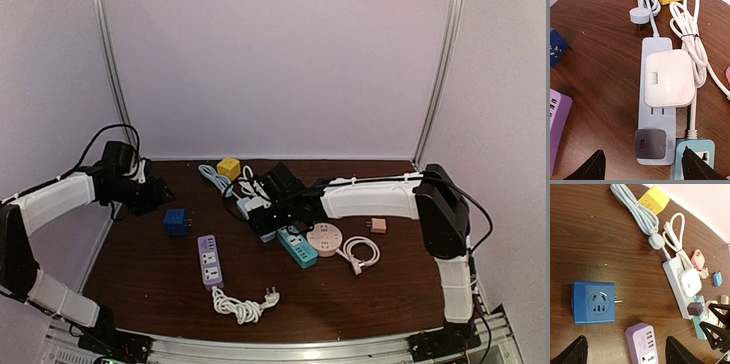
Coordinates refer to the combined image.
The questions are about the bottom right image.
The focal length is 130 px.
For alignment with the blue cube socket at (x=593, y=303), the direction of travel is left.
Measured along the approach axis, the fingertips are short of the blue cube socket at (x=593, y=303) by 3 in.
